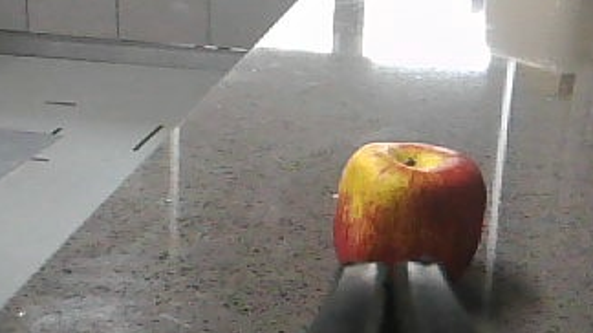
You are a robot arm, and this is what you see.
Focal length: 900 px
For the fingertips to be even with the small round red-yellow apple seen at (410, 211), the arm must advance 25.5 centimeters.
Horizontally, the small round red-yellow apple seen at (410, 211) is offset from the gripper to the right.
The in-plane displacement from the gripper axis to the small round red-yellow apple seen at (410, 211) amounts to 1.1 centimeters to the right and 12.1 centimeters down.
